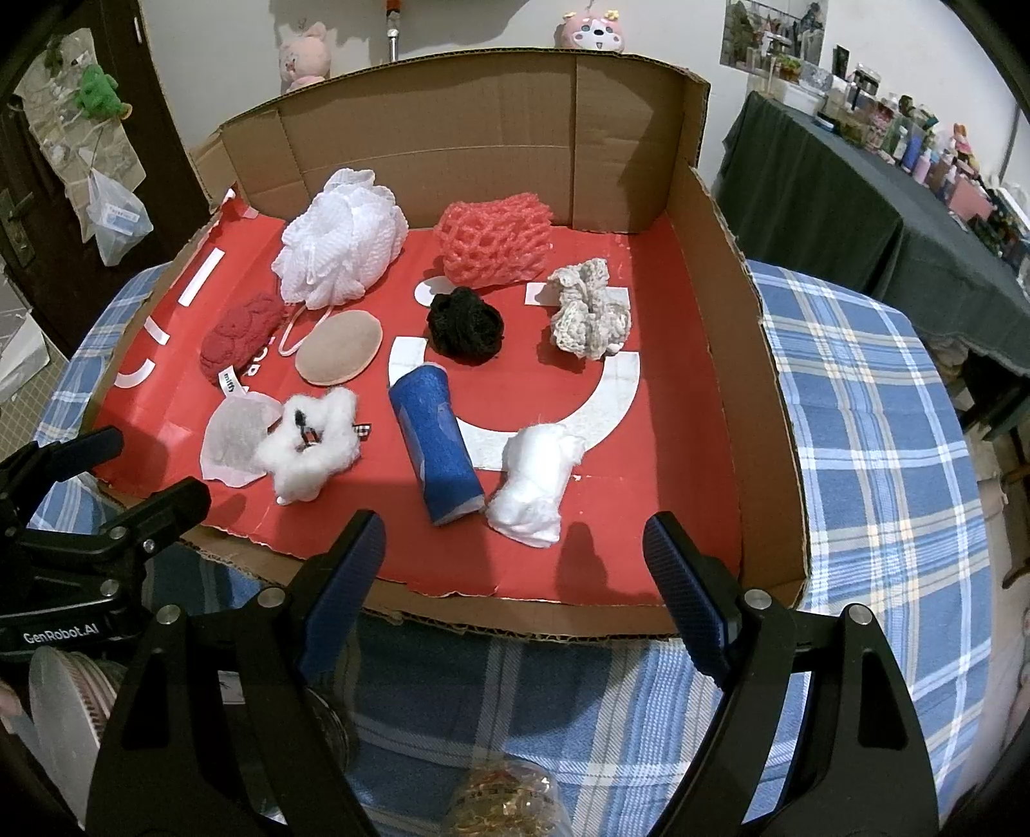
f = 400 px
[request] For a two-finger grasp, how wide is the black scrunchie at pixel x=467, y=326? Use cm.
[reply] 3.9 centimeters
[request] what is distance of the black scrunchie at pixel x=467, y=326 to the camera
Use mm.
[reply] 188 millimeters
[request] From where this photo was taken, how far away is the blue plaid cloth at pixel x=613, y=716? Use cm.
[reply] 12.0 centimeters
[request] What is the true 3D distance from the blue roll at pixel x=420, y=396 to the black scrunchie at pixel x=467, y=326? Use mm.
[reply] 41 millimeters
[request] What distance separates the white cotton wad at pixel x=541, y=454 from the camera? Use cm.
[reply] 15.9 centimeters
